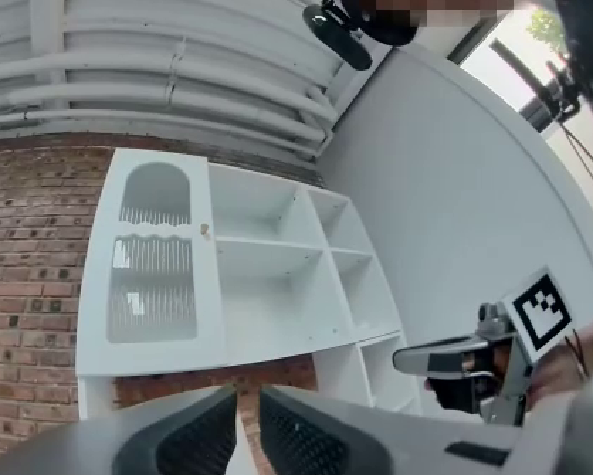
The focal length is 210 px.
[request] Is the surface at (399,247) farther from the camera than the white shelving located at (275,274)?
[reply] Yep
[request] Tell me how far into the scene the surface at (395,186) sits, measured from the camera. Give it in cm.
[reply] 135.9 centimeters
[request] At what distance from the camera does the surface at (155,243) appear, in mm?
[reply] 437 millimeters
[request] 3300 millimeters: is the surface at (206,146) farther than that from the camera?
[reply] Nope
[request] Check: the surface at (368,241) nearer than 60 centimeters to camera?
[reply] Nope
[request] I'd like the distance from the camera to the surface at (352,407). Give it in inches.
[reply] 2.9 inches
